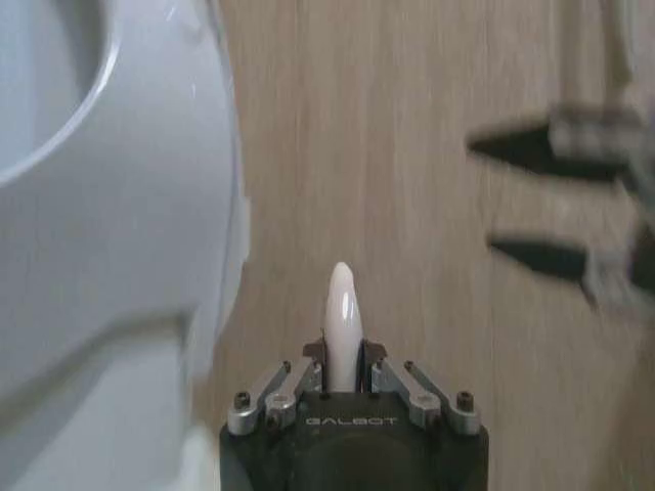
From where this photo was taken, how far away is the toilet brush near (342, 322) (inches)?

Roughly 7.3 inches.

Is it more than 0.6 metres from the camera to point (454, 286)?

No.

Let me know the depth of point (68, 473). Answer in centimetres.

Roughly 18.1 centimetres.

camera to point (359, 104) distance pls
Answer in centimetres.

Roughly 53.3 centimetres.

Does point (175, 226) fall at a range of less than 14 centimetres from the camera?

No.

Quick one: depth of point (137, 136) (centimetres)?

Roughly 19.5 centimetres.

